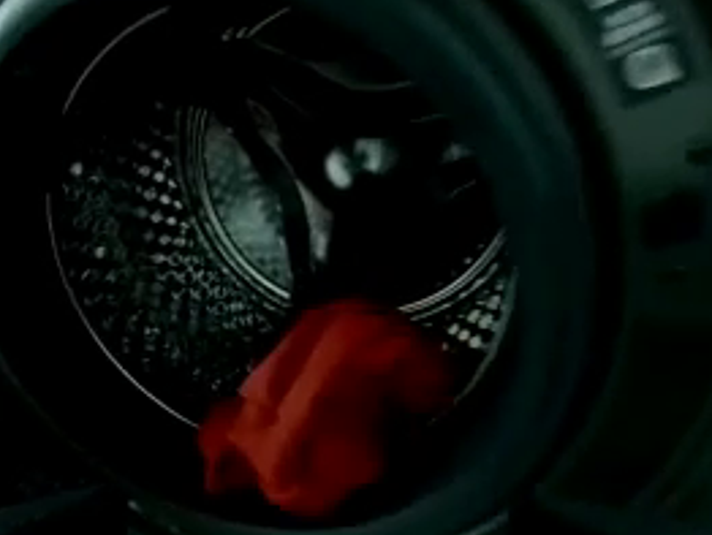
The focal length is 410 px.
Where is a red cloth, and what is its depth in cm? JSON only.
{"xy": [303, 438], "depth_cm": 23.1}
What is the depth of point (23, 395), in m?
0.262
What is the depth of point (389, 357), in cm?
23.3
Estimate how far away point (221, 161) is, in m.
0.603
